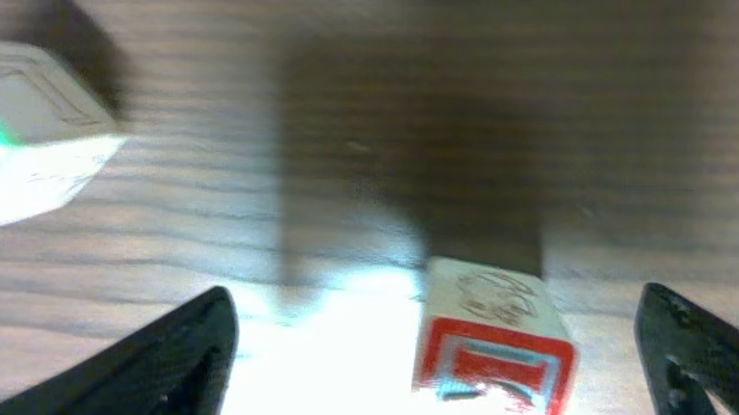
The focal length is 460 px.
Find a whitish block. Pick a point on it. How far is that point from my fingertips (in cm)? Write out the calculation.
Where the fingertips would meet: at (426, 327), depth ≈ 9.5 cm
Whitish block: at (52, 138), depth ≈ 9.5 cm
Ahead = object depth − fingertip depth = 9.5 − 9.5 = 0.0 cm
Right of the fingertips ≈ -7.9 cm
Down from the fingertips ≈ -3.9 cm
Total distance = √(ahead² + right² + down²) = √(0.0² + (-7.9)² + (-3.9)²) = 8.8 cm
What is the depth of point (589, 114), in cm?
11.0
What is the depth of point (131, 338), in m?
0.07
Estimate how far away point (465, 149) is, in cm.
11.3
